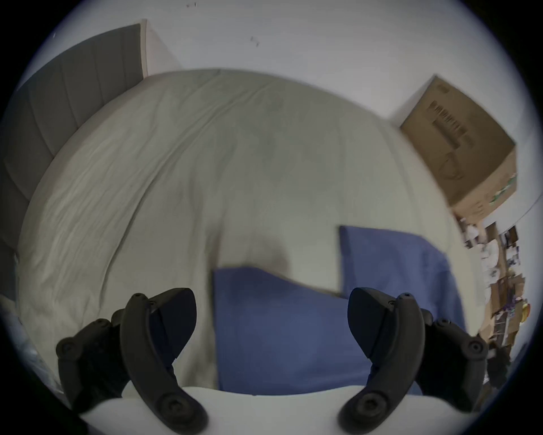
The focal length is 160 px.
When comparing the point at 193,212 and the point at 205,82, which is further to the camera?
the point at 205,82

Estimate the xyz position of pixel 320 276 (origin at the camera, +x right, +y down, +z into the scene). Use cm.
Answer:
(5.5, 6.6, 16.9)

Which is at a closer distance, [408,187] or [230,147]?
[230,147]

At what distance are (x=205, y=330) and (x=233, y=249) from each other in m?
0.088

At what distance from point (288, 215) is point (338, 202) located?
0.287ft

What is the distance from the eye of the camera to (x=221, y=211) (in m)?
0.181

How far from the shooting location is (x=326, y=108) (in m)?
0.439

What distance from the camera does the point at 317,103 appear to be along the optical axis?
1.448 ft

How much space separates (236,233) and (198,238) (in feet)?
0.139

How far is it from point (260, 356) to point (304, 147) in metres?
0.320

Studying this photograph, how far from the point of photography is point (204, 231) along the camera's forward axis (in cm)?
16.6

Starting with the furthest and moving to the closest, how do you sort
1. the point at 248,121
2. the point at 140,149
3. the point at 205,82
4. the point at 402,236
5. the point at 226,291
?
the point at 205,82 → the point at 248,121 → the point at 402,236 → the point at 140,149 → the point at 226,291

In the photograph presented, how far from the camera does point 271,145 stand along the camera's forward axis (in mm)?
261

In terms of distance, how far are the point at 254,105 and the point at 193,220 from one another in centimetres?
33.2

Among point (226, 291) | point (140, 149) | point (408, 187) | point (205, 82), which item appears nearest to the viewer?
point (226, 291)

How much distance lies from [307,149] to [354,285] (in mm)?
241

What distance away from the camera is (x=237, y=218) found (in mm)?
182

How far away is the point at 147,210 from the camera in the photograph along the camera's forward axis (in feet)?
0.525

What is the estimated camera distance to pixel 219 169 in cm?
21.2

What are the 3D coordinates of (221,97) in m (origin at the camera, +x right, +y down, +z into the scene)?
(-0.131, -0.317, 0.333)

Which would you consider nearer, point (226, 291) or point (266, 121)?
point (226, 291)

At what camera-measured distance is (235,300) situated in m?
0.138

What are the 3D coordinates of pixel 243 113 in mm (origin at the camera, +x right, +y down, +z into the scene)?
(-62, -233, 305)
